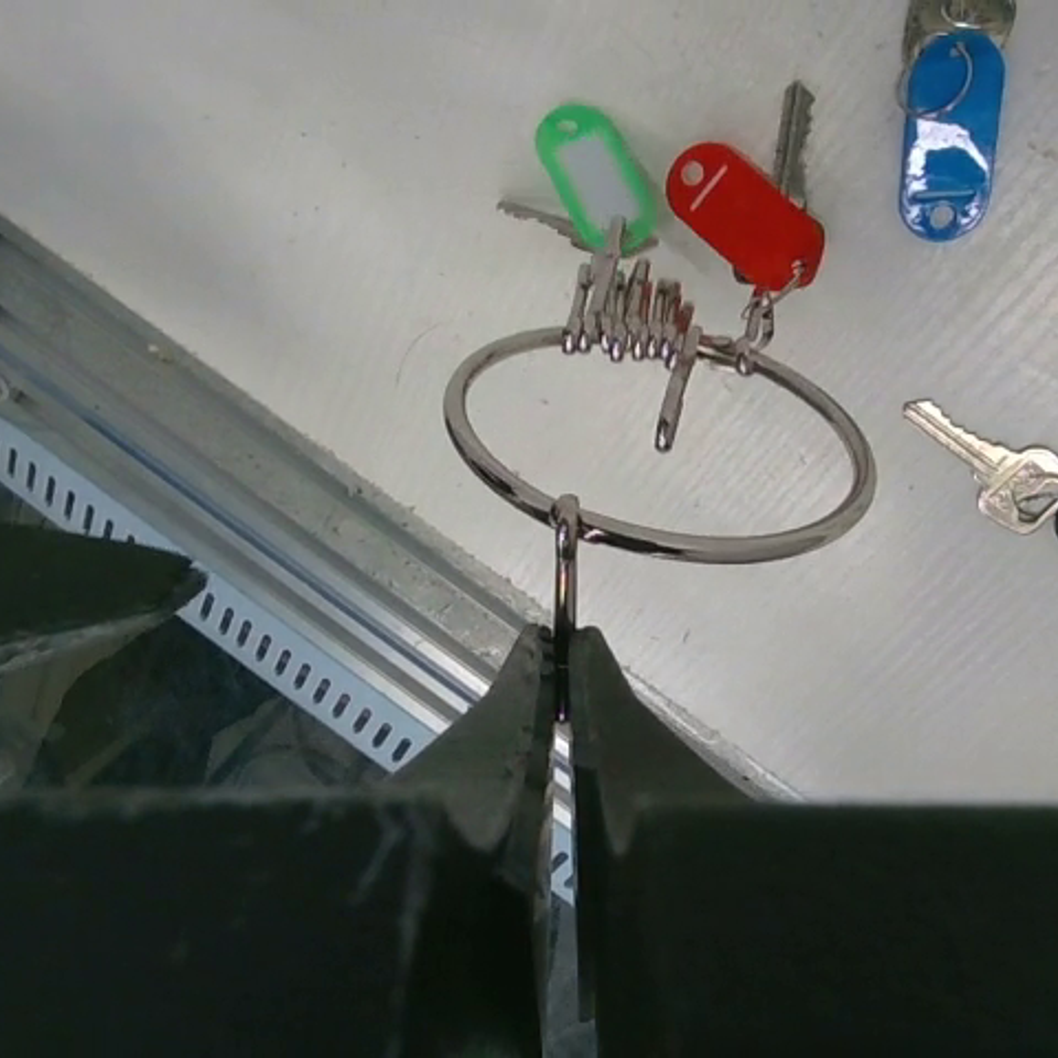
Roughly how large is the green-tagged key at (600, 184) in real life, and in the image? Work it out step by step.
True span ≈ 4.3 cm
Edges: (558, 108), (634, 245)
Span in pixels = sqrt((634 - 558)^2 + (245 - 108)^2) = 157 px
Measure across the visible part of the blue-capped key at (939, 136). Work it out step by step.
True span ≈ 2.2 cm
Edges: (904, 136), (997, 136)
Span in pixels = 997 - 904 = 93 px
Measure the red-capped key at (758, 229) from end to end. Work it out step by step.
True span ≈ 4.8 cm
Edges: (679, 157), (813, 279)
Span in pixels = sqrt((813 - 679)^2 + (279 - 157)^2) = 181 px
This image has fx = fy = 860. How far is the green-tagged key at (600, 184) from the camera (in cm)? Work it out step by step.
Depth = focal length * true span / span in pixels = 860 * 4.3 / 157 = 23.6 cm
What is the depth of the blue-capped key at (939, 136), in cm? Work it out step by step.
Depth = focal length * true span / span in pixels = 860 * 2.2 / 93 = 20.3 cm
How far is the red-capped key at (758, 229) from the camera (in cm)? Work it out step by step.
Depth = focal length * true span / span in pixels = 860 * 4.8 / 181 = 22.8 cm
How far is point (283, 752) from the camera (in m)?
0.411
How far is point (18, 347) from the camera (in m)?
0.355
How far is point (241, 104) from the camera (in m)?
0.276
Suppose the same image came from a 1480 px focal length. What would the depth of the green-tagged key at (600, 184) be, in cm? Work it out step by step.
Depth = focal length * true span / span in pixels = 1480 * 4.3 / 157 = 40.5 cm
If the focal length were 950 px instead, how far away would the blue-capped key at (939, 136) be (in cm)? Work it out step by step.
Depth = focal length * true span / span in pixels = 950 * 2.2 / 93 = 22.5 cm
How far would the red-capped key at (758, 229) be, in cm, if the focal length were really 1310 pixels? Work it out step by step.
Depth = focal length * true span / span in pixels = 1310 * 4.8 / 181 = 34.7 cm
